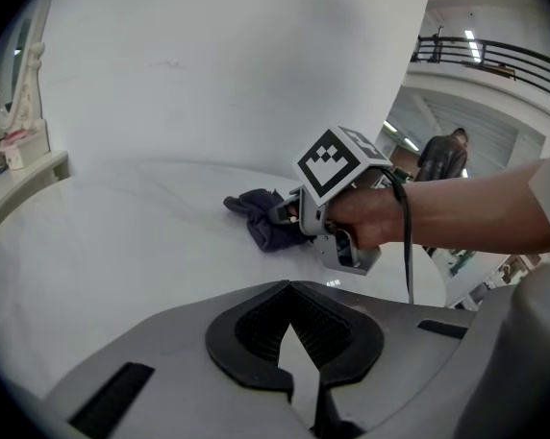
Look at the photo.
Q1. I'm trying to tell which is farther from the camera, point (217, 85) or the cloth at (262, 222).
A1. point (217, 85)

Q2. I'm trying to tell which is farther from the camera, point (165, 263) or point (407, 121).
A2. point (407, 121)

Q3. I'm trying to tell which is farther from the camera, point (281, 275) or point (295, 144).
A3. point (295, 144)

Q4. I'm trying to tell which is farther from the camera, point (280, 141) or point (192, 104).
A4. point (280, 141)

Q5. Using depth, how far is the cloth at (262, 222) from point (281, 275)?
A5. 0.09 meters

